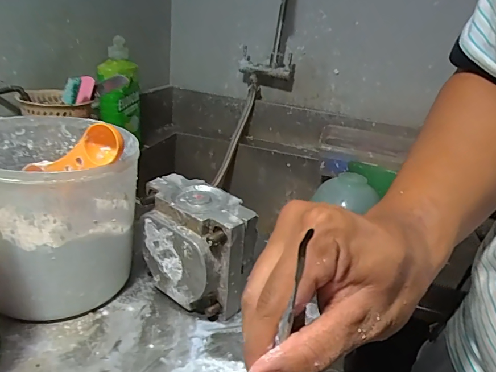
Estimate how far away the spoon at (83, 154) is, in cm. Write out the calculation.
Edge pixels: (29, 171), (107, 123)
Physical size across the view ≈ 8.2 cm
Apparent size = √((107 − 29)² + (171 − 123)²) = 92 px
Focal length ≈ 380 px
Distance from the camera = focal length × physical size / apparent size = 380 × 8.2 / 92 = 33.9 cm
